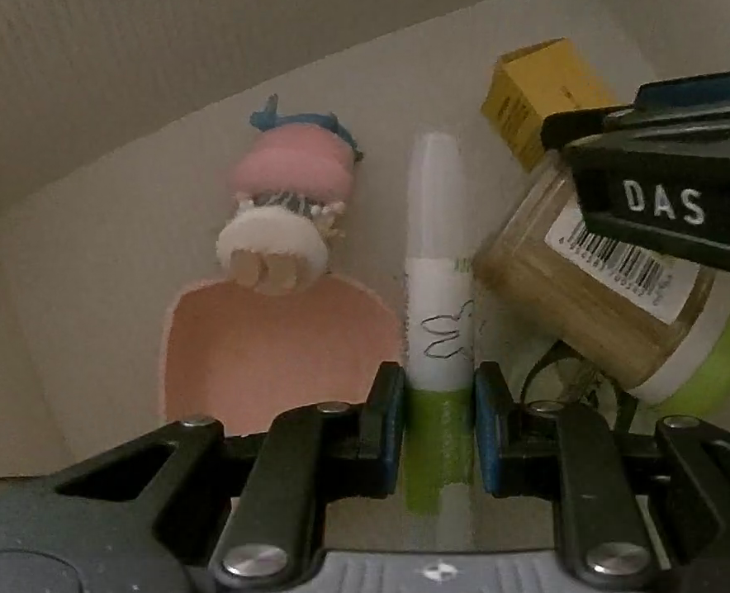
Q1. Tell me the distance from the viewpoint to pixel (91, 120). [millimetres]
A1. Approx. 177 millimetres.

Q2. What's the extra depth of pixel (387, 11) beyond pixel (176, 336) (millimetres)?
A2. Approx. 39 millimetres.

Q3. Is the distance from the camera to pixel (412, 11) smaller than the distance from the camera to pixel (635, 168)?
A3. No.

